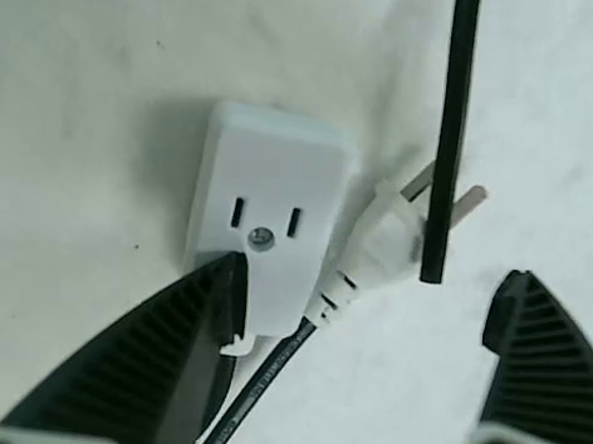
### I need to know which is nearer the camera, point (142, 69) or point (550, 78). Reply in plain English.
From the camera's viewpoint, the closer of point (142, 69) and point (550, 78) is point (142, 69).

### Tell me how far it is between point (236, 405) and point (550, 78). I need it in mm. A rough figure will do. Reply in plain English.
The estimated distance from point (550, 78) to point (236, 405) is 117 millimeters.

### Point (142, 69) and point (78, 152): distance? I need it in mm. A rough figure will do. Reply in plain English.
Measured in 3D, the distance from point (142, 69) to point (78, 152) is 24 millimeters.

### what depth is point (13, 309) at
I need it in mm. A rough figure will do. Reply in plain English.
The camera's distance to point (13, 309) comes out to 137 millimeters.

### Quick one: depth of point (78, 152)? I need it in mm. A rough figure will do. Reply in plain English.
In this image, the depth of point (78, 152) is roughly 127 millimeters.

### What's the depth to point (236, 405)? I need it in mm. A rough figure will do. Reply in plain English.
Point (236, 405) is at a depth of 155 millimeters.

